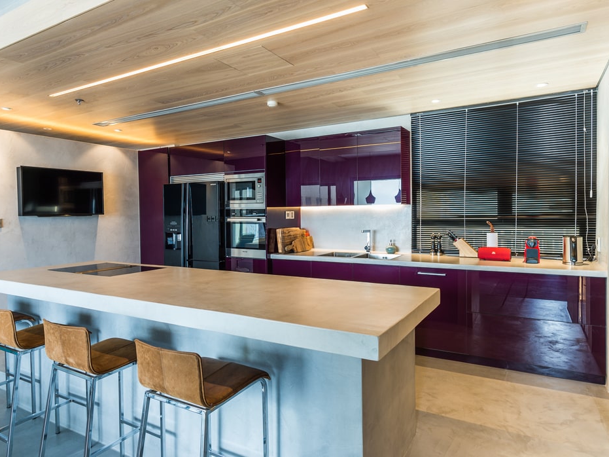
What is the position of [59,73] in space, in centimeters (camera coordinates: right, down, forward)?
(-172, -109, 278)

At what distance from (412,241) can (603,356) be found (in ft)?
6.21

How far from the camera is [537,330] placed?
3.30m

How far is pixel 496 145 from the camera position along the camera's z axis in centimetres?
389

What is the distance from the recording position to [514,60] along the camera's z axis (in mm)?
2712

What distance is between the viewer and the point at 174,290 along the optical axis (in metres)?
2.19

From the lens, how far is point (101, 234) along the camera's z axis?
5434 mm

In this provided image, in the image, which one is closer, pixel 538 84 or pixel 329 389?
pixel 329 389

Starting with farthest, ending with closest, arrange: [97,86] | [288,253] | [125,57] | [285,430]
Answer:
[288,253] > [97,86] > [125,57] > [285,430]

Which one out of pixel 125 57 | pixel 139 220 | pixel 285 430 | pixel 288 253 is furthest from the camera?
pixel 139 220

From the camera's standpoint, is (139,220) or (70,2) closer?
(70,2)

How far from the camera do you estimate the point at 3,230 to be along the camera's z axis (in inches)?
171

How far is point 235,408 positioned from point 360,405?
0.71 m

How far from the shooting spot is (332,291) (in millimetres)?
2180

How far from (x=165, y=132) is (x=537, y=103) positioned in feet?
13.2

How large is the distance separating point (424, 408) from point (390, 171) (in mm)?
2306

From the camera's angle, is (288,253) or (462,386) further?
(288,253)

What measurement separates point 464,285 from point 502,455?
4.94 feet

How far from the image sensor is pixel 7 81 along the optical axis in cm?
297

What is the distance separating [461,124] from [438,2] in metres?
2.31

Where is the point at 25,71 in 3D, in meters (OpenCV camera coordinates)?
(-1.94, -1.09, 2.76)

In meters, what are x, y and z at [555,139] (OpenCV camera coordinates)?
(2.25, -0.80, 3.64)

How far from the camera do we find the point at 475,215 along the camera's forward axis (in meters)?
4.02
